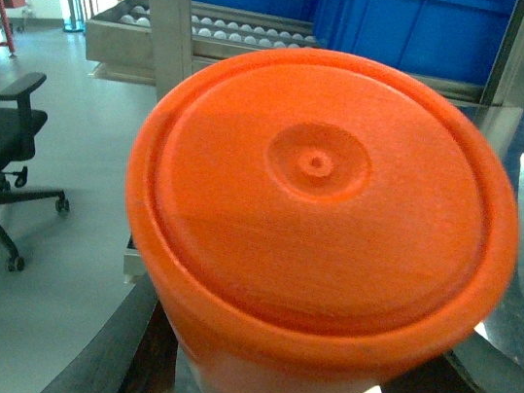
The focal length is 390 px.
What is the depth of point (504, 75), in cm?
70.6
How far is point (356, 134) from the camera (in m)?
0.063
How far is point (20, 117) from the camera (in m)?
1.377
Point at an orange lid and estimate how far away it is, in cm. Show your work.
Position in the image: (318, 203)
Edge pixels: (322, 51), (322, 364)
Span in pixels = 364 − 51 = 313 px
True span ≈ 5.0 cm
Depth = focal length × true span / span in pixels = 390 × 5.0 / 313 = 6.2 cm
